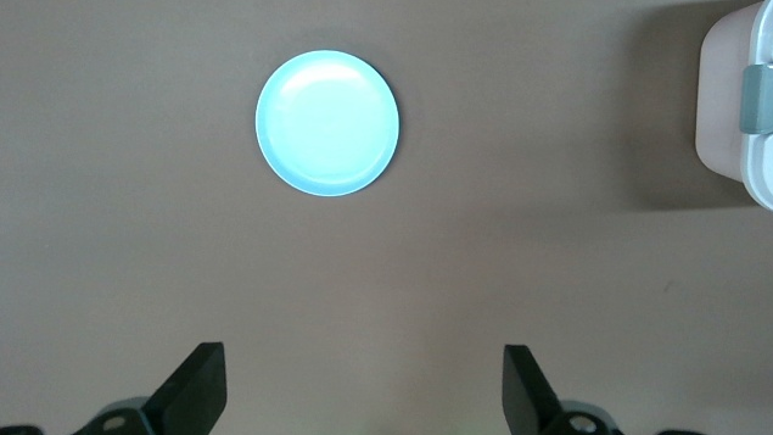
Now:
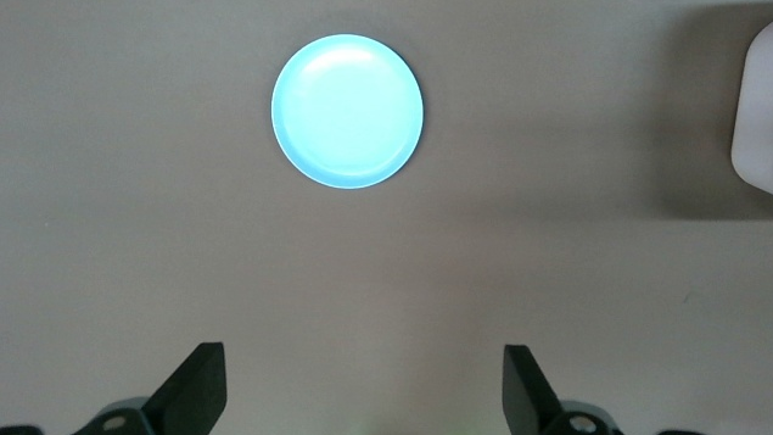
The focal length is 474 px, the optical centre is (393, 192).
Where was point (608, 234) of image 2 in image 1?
[584, 228]
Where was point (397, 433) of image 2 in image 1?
out of view
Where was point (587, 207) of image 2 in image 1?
[562, 203]
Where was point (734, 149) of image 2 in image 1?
[698, 139]
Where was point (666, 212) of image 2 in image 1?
[639, 204]
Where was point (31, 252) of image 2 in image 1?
[34, 273]
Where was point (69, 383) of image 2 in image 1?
[74, 400]
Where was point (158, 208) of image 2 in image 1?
[154, 225]
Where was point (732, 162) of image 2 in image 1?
[696, 151]
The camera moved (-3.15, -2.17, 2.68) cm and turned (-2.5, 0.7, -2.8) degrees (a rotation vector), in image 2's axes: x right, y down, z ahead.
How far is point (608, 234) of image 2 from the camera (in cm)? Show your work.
Same point in image 1: (584, 228)
Lens distortion: small
With the camera's turn undone = (584, 228) rotated by (2.5, -0.7, 2.8) degrees = (575, 216)
Shift in x = 575 - 608 = -33 px
Pixels from centre = 575 - 393 = 182 px
Depth = (focal length * move right - pixels from centre * move ahead) / shift = (474 * (-3.15) - 182 * 2.68) / (-33) = (-1493.1 - 487.76) / (-33) = -1980.86 / (-33) = 60.0 cm
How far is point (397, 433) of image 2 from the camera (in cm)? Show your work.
Same point in image 1: out of view, so can't triangulate
Depth ≈ 70.7 cm
